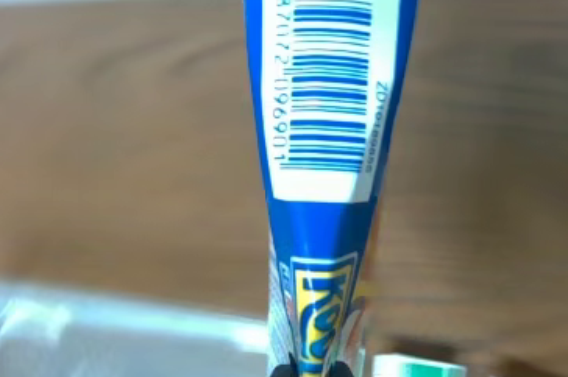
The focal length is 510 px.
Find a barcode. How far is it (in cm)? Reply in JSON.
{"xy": [326, 72], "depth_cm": 7.7}
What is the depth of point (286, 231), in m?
0.079
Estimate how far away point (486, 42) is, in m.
0.441
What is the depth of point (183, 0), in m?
0.512
